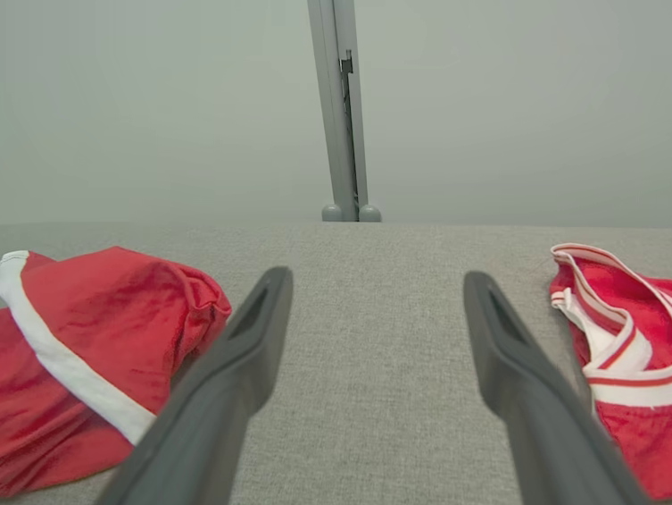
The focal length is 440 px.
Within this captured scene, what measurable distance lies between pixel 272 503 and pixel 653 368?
0.21 m

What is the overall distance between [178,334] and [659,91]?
67.1 cm

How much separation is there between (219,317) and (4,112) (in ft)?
2.92

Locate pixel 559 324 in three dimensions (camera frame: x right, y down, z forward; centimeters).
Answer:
(15.7, 5.1, 29.1)

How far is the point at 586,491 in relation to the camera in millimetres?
55

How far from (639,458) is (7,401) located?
1.051 ft

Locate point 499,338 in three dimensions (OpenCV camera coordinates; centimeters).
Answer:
(3.1, 1.6, 8.0)

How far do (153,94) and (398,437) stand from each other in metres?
0.74

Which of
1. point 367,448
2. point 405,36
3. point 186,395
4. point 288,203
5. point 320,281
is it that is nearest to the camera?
point 186,395

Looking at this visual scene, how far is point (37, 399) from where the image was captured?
243 mm

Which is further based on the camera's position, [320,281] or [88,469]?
[320,281]

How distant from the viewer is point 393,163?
72.3 cm

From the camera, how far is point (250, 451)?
243mm

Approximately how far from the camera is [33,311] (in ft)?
0.84

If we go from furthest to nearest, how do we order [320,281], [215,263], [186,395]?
[215,263]
[320,281]
[186,395]

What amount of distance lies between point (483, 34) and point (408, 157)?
210 mm

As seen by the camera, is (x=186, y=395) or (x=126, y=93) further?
(x=126, y=93)

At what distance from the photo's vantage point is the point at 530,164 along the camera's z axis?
2.152ft

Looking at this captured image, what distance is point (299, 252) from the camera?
427 mm

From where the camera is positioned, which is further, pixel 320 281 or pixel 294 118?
pixel 294 118

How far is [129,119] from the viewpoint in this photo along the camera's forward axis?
814 millimetres

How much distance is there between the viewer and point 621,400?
19.5 cm

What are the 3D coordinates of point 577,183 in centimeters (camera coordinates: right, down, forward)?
(38.2, -11.0, 65.1)
